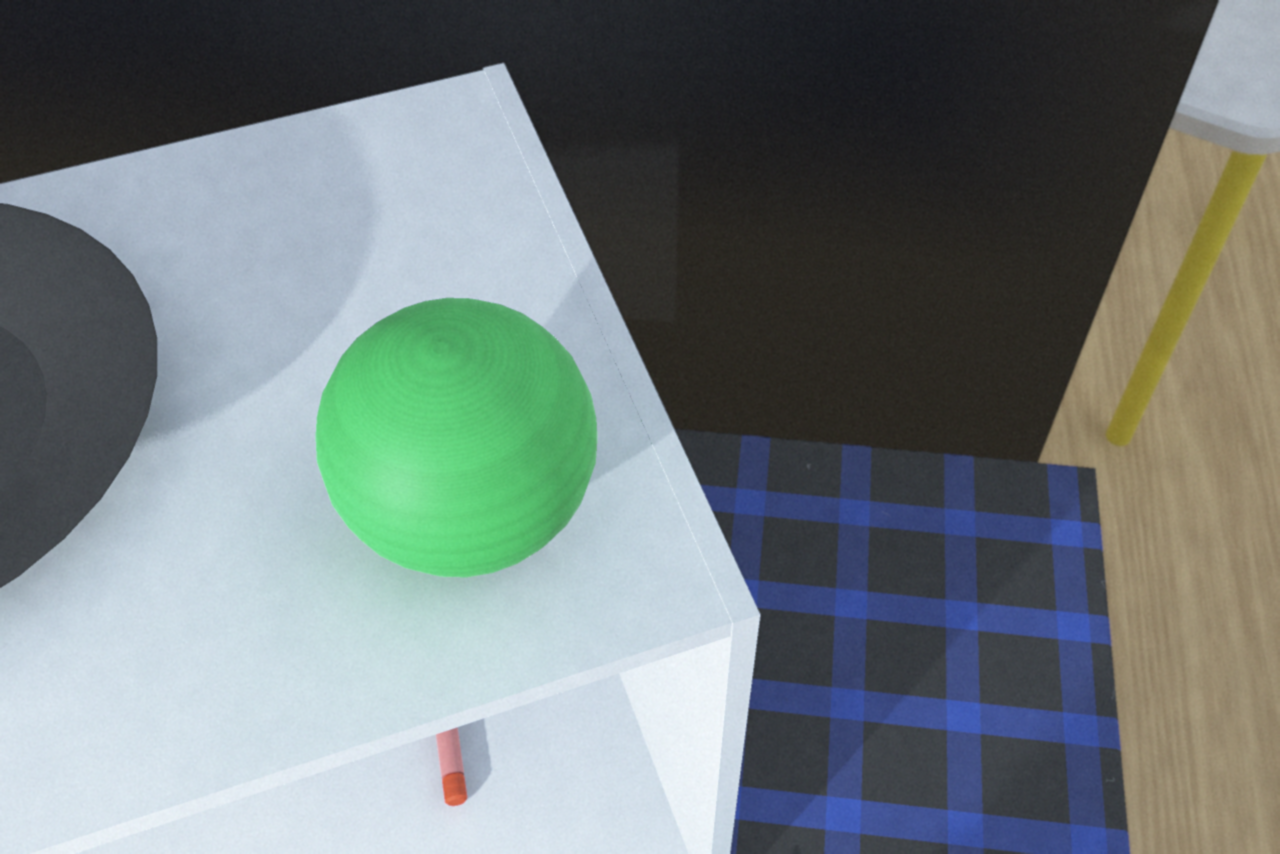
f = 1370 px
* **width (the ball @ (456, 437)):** 6.4 centimeters
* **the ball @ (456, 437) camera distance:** 29.4 centimeters
